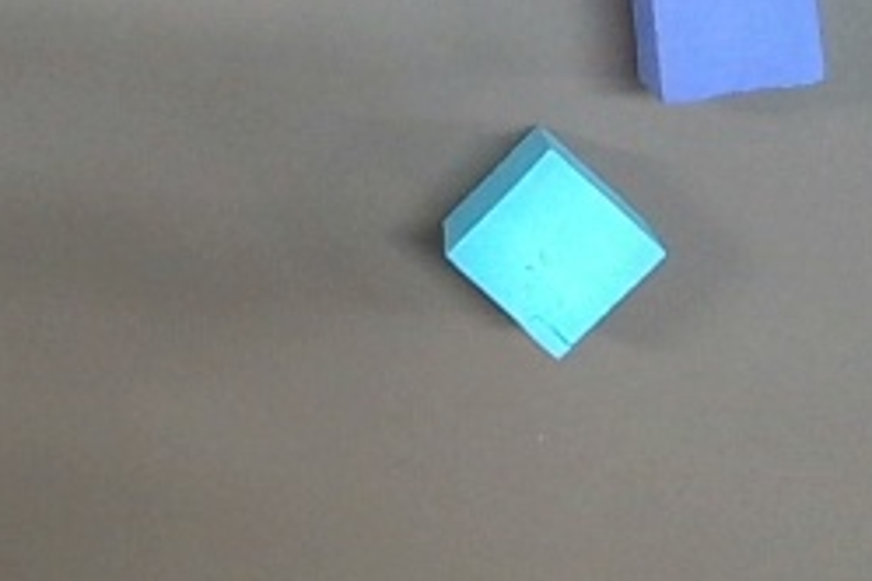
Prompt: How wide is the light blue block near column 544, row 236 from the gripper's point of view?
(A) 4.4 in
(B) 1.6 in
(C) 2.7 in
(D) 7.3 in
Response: C

